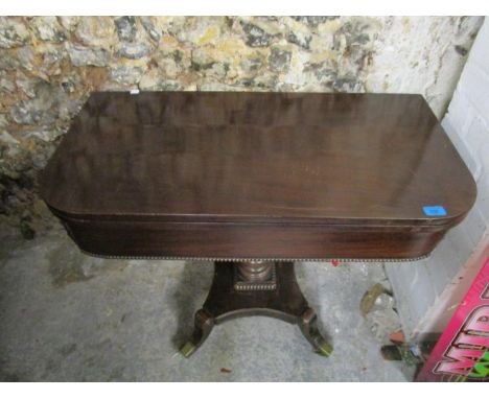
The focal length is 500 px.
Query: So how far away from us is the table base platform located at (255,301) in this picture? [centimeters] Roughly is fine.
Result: 155 centimeters.
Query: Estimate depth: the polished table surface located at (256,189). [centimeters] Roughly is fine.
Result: 111 centimeters.
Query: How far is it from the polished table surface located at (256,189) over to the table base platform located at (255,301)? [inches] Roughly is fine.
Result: 22 inches.
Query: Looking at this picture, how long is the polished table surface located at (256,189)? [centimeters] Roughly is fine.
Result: 99 centimeters.
